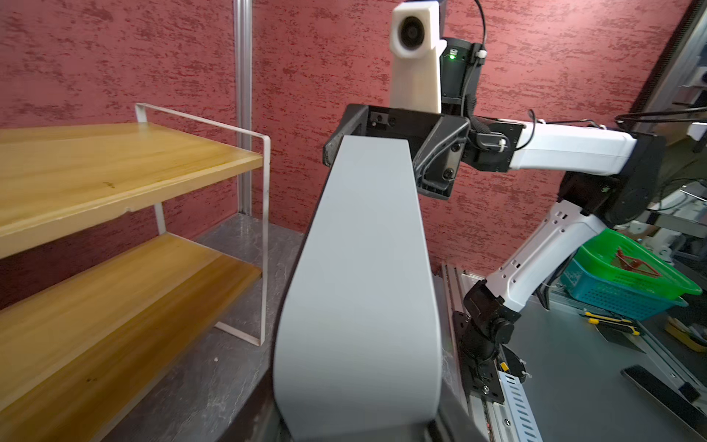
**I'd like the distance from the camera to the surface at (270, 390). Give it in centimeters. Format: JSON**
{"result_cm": 7.0}

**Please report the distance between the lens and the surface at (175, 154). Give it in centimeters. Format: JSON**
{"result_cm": 26.7}

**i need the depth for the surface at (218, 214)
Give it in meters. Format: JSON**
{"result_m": 0.826}

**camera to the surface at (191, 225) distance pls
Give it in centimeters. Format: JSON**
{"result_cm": 72.3}

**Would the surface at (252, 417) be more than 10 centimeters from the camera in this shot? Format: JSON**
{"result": false}

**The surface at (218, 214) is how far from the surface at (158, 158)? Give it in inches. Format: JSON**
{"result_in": 24.9}

